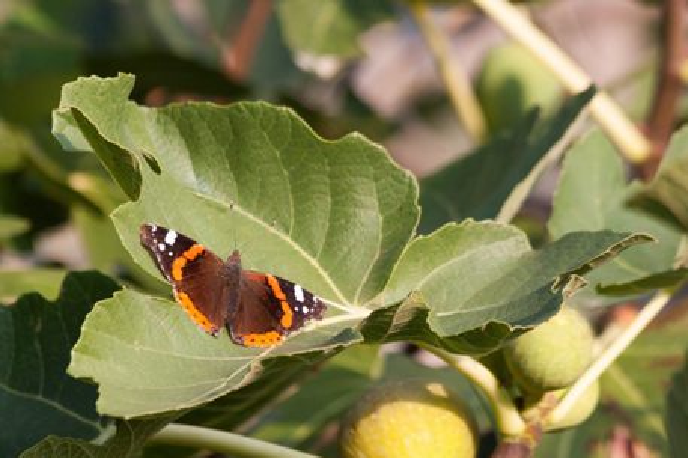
Can I get the width of the stem @ x=610, y=356? Tell me briefly. Roughly 0.4 centimetres.
Which is the more distant of the unripe fig @ x=410, y=436 and the sunlit leaf @ x=499, y=170? Tell me briefly. The sunlit leaf is the farther one.
From the image, estimate how long the red admiral butterfly @ x=229, y=291 really is. Tell me briefly. That's around 5.3 centimetres.
